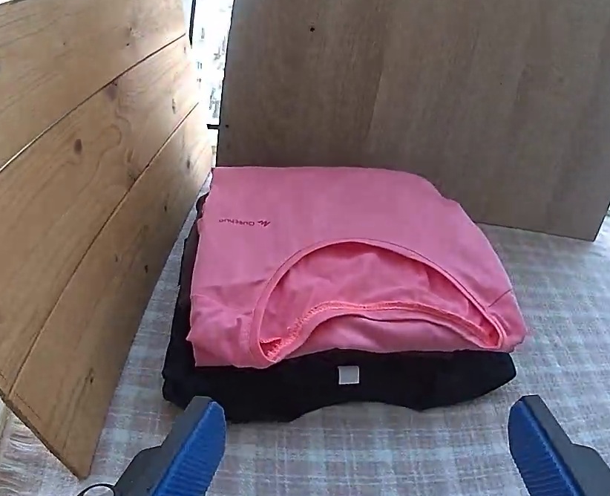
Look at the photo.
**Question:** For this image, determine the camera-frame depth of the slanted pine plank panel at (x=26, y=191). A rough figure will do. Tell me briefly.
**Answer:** 24 centimetres.

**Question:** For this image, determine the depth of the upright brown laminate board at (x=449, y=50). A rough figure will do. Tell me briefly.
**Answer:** 47 centimetres.

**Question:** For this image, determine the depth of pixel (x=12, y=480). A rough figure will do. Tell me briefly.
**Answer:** 24 centimetres.

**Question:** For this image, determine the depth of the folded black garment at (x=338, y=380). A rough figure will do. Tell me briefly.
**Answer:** 33 centimetres.

